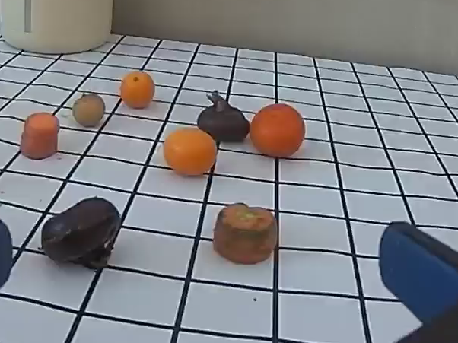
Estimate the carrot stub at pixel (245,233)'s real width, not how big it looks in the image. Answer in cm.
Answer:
3.8 centimeters
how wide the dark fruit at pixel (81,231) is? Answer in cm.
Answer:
3.9 centimeters
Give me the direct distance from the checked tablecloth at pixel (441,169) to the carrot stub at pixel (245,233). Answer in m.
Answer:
0.221 meters
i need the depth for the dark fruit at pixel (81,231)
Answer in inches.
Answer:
11.0 inches
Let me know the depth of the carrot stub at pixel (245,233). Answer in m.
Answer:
0.308 meters
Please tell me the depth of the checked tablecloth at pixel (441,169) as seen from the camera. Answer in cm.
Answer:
44.1 centimeters
